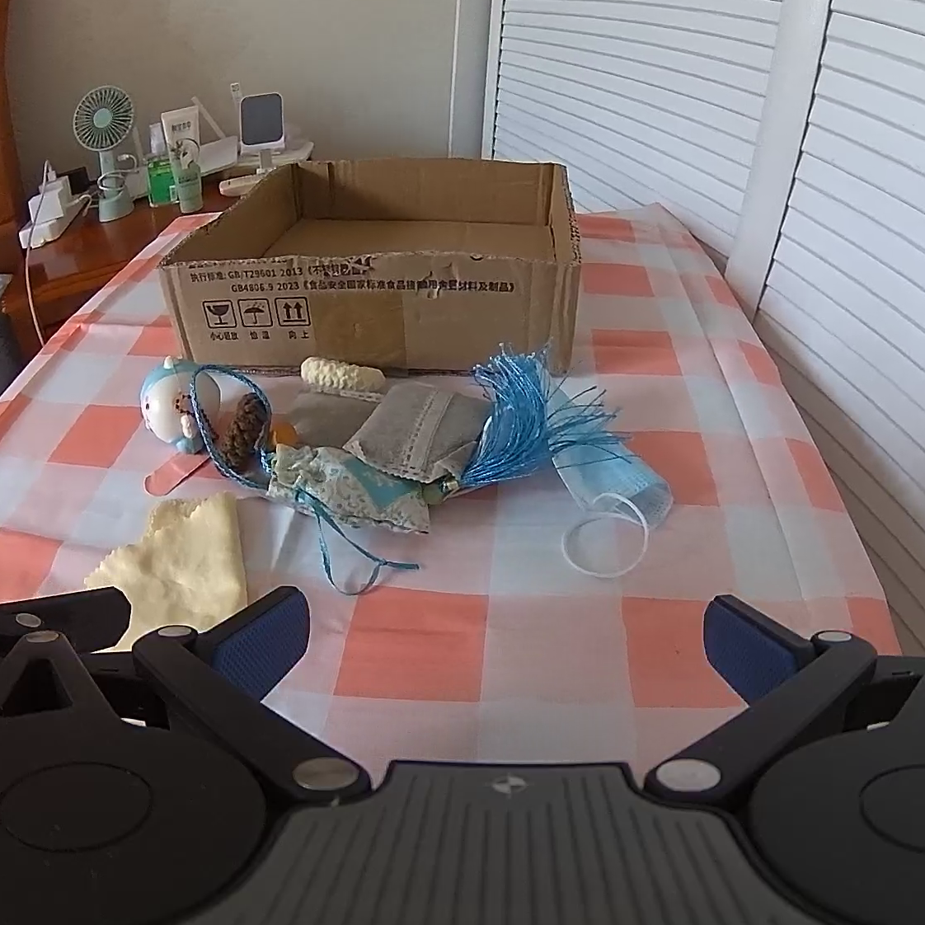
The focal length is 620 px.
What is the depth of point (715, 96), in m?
0.509
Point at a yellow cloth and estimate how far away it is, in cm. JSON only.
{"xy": [183, 575], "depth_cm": 23.7}
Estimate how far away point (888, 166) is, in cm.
33.0
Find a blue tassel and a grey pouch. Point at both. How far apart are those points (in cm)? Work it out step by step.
Blue tassel: at (536, 422), depth ≈ 27.6 cm
Grey pouch: at (421, 434), depth ≈ 28.2 cm
Gap in the image plane ≈ 5.3 cm
Depth gap = 28.2 - 27.6 = 0.6 cm
Distance = √(gap in the image plane² + depth gap²) = √(5.3² + 0.6²) = 5.3 cm
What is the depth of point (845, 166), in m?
0.365
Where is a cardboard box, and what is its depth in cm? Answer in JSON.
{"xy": [366, 262], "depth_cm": 30.9}
